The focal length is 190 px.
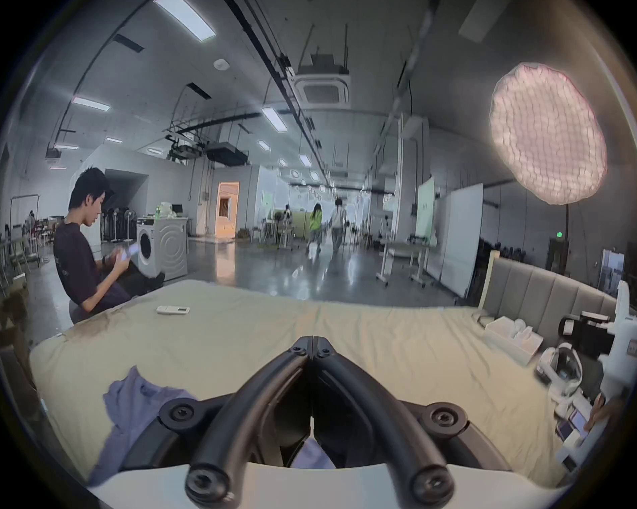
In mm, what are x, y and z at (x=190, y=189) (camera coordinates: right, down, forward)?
(-4634, -2363, 5628)

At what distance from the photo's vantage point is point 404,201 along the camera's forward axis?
372.6 centimetres

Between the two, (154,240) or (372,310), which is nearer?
(372,310)

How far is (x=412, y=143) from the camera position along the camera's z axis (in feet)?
11.586

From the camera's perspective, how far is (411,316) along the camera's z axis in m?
0.806

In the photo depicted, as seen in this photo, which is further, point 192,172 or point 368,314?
point 192,172

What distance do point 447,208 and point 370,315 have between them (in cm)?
319.1

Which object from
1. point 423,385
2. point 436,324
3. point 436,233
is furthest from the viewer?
point 436,233

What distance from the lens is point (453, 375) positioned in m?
0.389

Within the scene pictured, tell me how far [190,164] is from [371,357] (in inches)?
308.61

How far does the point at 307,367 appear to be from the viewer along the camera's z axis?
0.082 m

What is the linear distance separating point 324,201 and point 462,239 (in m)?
4.576

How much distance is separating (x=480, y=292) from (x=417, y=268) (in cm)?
178.5

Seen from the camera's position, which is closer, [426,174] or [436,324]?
[436,324]

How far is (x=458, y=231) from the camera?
8.560ft

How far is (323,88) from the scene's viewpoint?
2407 millimetres

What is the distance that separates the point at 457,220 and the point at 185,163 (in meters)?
8.296

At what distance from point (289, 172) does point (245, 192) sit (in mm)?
1650

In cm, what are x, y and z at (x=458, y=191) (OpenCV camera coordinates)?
(229.2, -102.7, 246.0)

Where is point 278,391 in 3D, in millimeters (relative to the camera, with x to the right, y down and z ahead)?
(-16, 54, 61)

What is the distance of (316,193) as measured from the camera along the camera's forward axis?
6.210 m

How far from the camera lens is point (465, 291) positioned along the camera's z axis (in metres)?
2.321

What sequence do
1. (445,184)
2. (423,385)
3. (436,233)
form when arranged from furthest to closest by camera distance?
(436,233), (445,184), (423,385)
